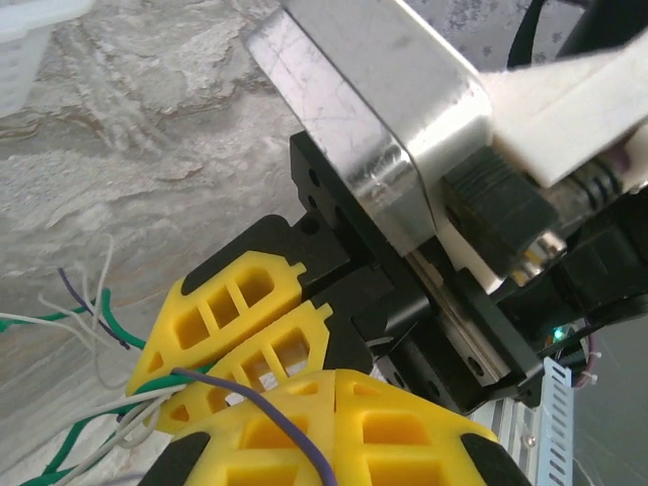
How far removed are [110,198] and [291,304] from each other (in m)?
0.22

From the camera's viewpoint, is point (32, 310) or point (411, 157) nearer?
point (411, 157)

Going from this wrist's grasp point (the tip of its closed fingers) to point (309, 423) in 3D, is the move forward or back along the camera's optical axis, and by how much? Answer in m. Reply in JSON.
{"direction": "back", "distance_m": 0.025}

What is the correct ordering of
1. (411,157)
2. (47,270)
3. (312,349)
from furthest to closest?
(47,270) > (312,349) > (411,157)

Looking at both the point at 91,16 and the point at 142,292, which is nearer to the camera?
the point at 142,292

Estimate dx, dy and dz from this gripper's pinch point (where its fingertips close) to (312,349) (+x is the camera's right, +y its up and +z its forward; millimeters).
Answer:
(-6, 8, 10)

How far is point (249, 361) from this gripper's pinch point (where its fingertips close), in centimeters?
2.7

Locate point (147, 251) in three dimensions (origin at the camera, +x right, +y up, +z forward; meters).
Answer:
(-0.123, -0.005, 0.268)

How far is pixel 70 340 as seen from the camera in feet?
0.73

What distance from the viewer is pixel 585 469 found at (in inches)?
14.03

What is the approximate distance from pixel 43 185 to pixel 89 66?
127mm

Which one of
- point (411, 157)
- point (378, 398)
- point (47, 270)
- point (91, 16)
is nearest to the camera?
point (411, 157)

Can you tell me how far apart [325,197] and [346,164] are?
6.6 centimetres

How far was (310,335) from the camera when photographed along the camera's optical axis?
0.343ft

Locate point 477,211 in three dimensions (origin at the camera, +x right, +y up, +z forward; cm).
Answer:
(2.1, 0.5, 5.6)

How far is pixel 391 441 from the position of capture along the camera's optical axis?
0.07m

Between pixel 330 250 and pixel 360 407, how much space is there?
5.2 centimetres

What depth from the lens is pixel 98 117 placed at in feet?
0.99

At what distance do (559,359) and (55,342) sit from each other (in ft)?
1.47

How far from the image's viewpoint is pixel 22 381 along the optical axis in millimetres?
203

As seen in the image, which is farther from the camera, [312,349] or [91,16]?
[91,16]

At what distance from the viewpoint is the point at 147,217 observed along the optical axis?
0.28 metres

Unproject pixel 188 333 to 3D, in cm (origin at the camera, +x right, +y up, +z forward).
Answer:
(-4.3, -2.7, 12.1)

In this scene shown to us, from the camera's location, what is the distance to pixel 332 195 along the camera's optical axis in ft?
0.38

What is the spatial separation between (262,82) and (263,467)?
41.5 cm

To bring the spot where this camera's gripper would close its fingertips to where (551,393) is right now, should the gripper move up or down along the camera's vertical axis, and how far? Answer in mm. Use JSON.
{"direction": "down", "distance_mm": 110}

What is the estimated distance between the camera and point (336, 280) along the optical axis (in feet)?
0.38
